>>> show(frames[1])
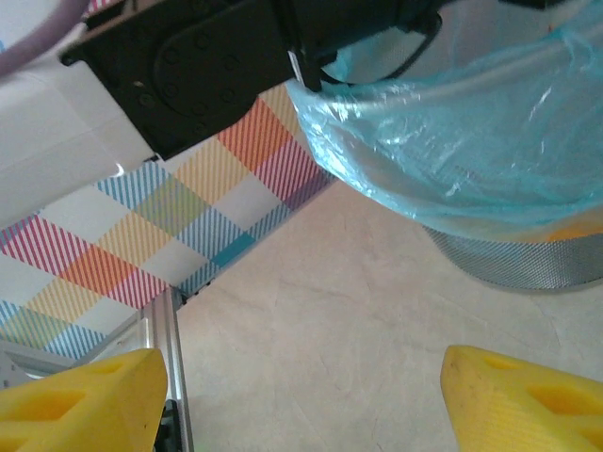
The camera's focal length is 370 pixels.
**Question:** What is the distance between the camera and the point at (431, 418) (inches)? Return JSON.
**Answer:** {"value_in": 13.5}

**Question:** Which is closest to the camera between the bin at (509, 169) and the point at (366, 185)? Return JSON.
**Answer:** {"value": "bin at (509, 169)"}

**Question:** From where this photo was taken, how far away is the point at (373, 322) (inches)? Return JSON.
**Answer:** {"value_in": 16.8}

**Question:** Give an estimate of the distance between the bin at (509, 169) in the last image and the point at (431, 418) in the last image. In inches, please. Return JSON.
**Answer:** {"value_in": 10.4}

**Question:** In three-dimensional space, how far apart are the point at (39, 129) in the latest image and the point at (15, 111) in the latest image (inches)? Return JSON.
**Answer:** {"value_in": 0.4}

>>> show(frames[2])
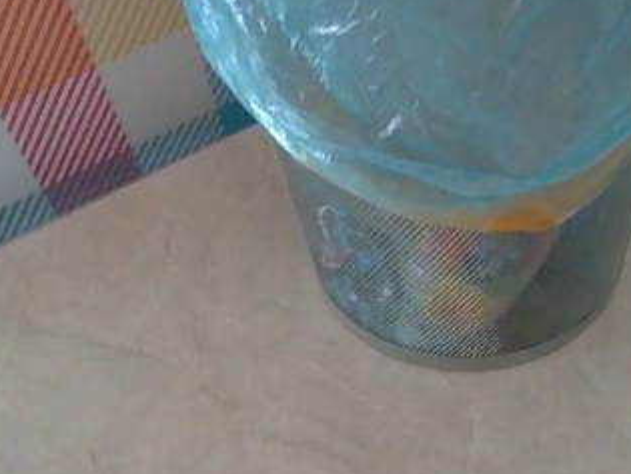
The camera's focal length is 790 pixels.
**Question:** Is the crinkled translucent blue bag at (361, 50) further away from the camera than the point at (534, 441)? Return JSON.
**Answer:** {"value": false}

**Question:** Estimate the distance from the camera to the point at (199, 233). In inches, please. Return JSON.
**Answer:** {"value_in": 24.3}

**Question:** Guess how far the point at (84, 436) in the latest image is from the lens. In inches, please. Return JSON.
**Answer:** {"value_in": 19.8}

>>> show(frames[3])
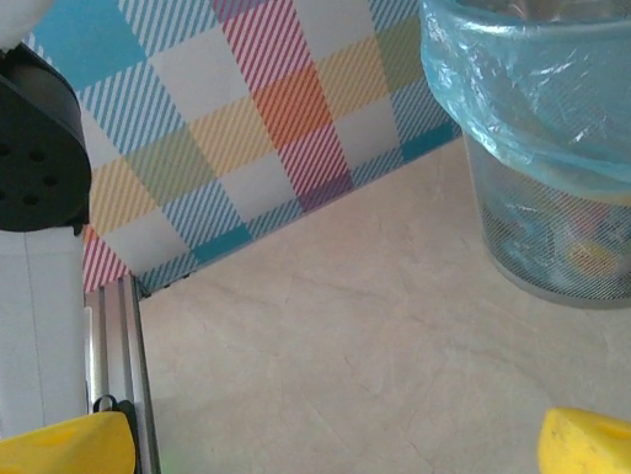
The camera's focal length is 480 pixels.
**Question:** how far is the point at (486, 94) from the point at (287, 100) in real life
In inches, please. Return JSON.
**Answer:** {"value_in": 13.7}

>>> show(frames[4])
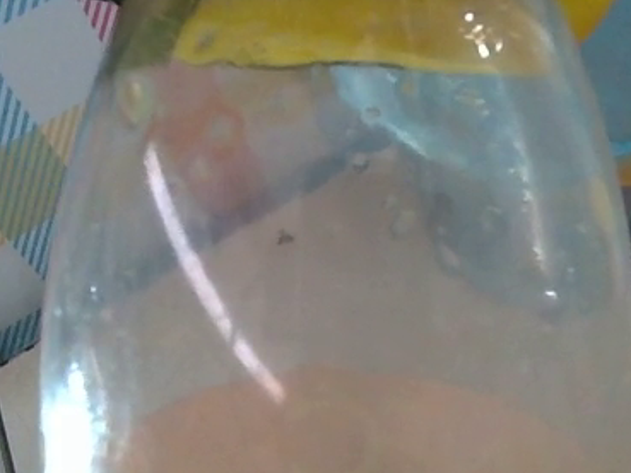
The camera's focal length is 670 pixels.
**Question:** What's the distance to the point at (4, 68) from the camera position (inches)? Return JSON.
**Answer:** {"value_in": 23.0}

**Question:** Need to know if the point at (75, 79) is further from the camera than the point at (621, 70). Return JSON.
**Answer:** {"value": true}

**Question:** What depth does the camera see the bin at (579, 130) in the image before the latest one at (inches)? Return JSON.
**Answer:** {"value_in": 11.7}

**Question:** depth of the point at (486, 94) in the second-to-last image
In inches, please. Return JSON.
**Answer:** {"value_in": 12.6}

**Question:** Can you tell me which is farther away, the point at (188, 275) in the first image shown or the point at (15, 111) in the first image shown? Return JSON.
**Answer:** {"value": "point at (188, 275) in the first image shown"}

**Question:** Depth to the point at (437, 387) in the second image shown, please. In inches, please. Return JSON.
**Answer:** {"value_in": 19.2}

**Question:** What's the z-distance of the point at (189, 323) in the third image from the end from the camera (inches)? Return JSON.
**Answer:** {"value_in": 21.9}

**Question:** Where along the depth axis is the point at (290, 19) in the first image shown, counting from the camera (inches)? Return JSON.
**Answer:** {"value_in": 6.1}

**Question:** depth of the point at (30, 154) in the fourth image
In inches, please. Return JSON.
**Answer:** {"value_in": 24.8}

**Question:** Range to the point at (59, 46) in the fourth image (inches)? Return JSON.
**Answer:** {"value_in": 23.5}

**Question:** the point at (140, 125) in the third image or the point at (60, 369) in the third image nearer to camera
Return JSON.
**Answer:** {"value": "point at (60, 369) in the third image"}

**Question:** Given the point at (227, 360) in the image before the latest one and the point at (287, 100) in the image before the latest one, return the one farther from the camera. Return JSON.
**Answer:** {"value": "point at (287, 100) in the image before the latest one"}

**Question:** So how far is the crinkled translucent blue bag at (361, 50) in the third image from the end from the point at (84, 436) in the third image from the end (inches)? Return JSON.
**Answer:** {"value_in": 12.8}

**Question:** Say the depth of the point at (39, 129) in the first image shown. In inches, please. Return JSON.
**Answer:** {"value_in": 5.9}

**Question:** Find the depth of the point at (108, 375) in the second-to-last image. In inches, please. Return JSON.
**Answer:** {"value_in": 22.5}

